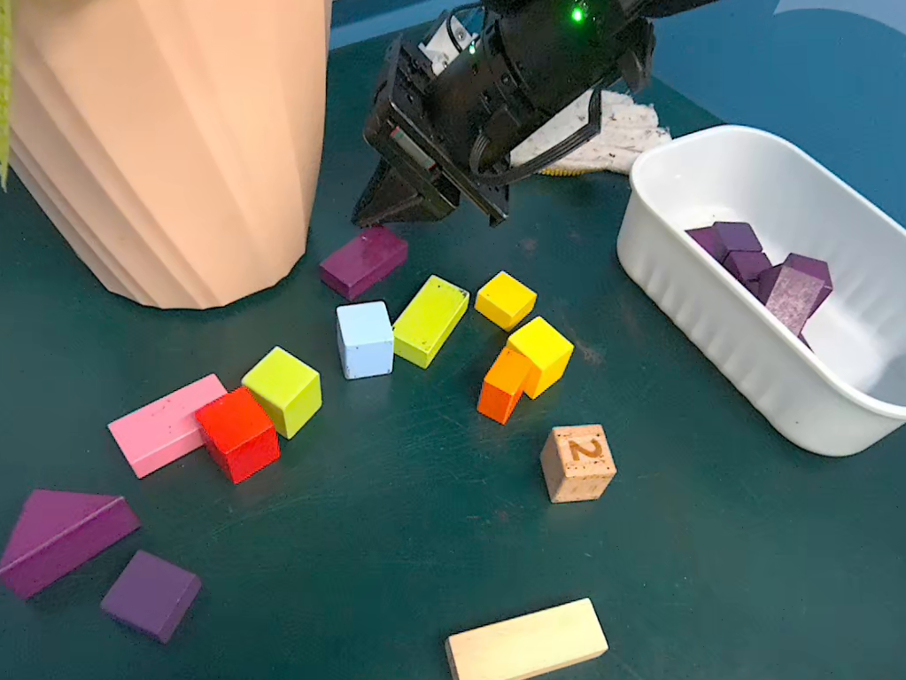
The numbered wooden cube located at x=577, y=463 is approximately 39 mm in width.
The purple cube located at x=151, y=594 is approximately 34 mm in width.
Looking through the camera, the red cube located at x=238, y=432 is about 297 mm away.
Measured from the camera, the closer of the purple wedge located at x=62, y=535 and the numbered wooden cube located at x=577, y=463 is the purple wedge.
The peach flowerpot located at x=167, y=144 has a depth from the camera of 271 mm.
Depth comparison of the purple cube located at x=151, y=594 and the white storage bin located at x=814, y=429: the farther is the white storage bin.
